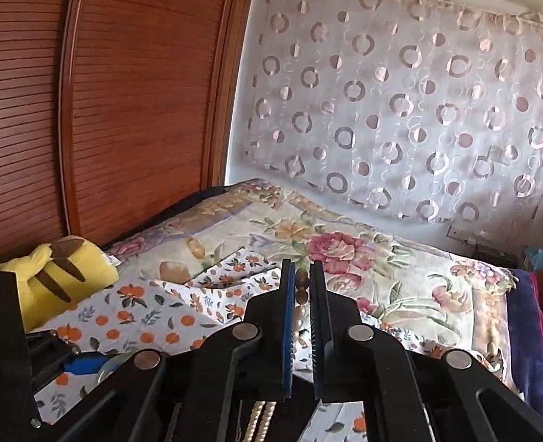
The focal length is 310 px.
Let me know the depth of pixel (393, 201). 2.01 m
Compare pixel (447, 60) with pixel (336, 259): which one is closer to the camera? pixel (336, 259)
So how far away from us is pixel (423, 389) in this picture? 0.06 m
Compare the depth of pixel (496, 28) and pixel (175, 285). Which is farther? pixel (496, 28)
please estimate depth for pixel (442, 195) 1.83 m
Find the real distance, not the image one, between pixel (496, 28) and pixel (423, 389). 2.13 m
